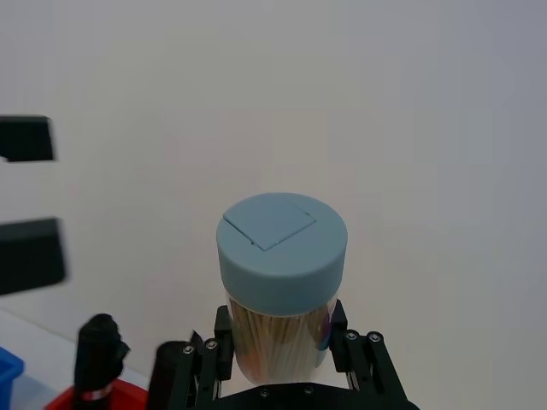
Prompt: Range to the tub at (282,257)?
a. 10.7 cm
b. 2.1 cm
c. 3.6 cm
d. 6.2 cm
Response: a

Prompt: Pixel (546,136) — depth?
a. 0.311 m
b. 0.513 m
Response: a

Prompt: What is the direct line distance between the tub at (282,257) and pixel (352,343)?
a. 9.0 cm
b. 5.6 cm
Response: b

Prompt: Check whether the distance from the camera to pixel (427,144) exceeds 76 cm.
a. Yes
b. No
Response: b

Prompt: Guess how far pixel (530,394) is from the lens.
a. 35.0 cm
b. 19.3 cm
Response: a

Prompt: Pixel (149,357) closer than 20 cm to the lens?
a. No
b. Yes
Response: a

